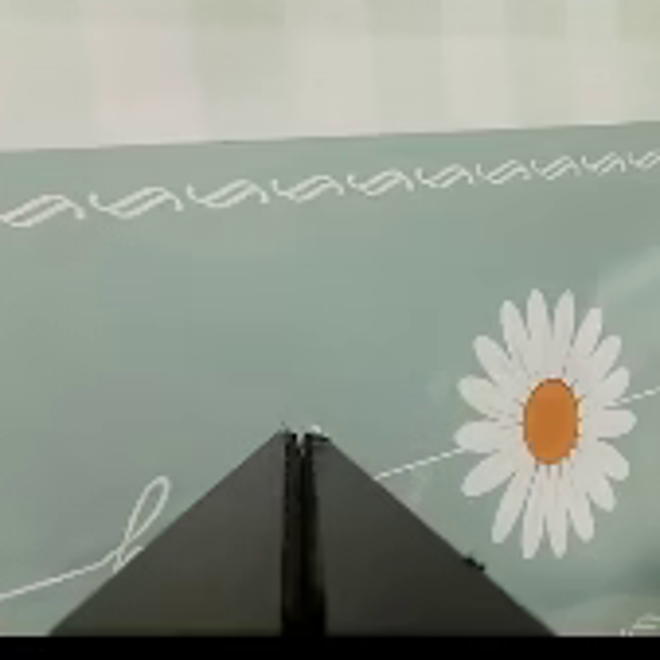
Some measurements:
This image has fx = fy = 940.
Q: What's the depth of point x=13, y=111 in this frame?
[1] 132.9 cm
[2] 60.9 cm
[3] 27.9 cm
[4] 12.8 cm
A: [3] 27.9 cm
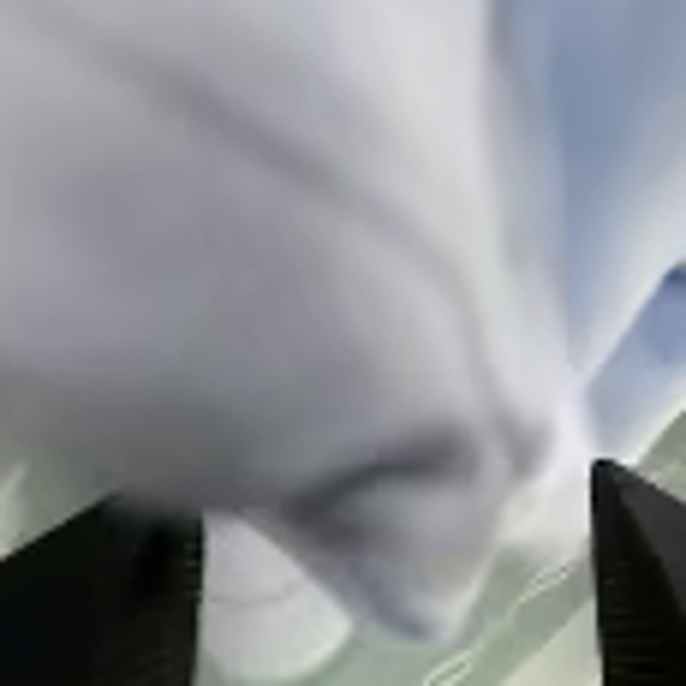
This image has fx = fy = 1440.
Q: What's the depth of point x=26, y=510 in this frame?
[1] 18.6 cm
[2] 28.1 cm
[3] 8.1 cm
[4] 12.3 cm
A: [1] 18.6 cm
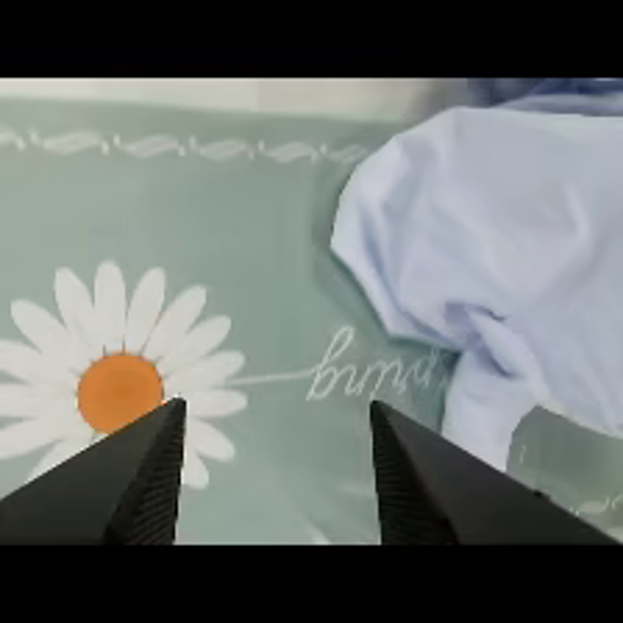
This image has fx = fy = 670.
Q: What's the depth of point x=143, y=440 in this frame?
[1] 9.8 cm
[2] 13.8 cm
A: [1] 9.8 cm
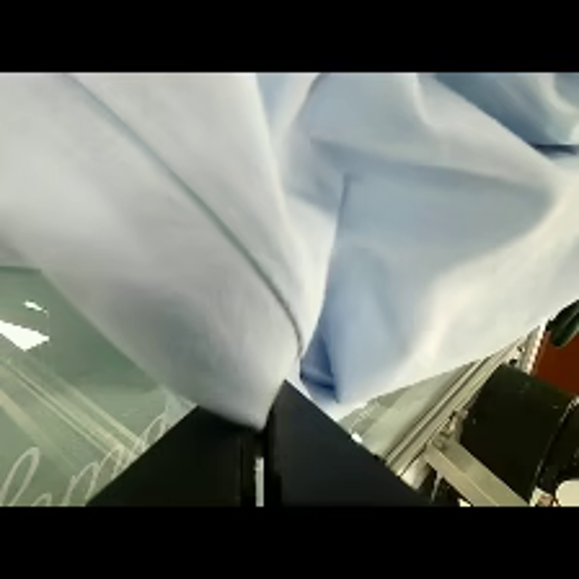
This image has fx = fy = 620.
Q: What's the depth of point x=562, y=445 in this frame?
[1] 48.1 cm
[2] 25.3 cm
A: [1] 48.1 cm
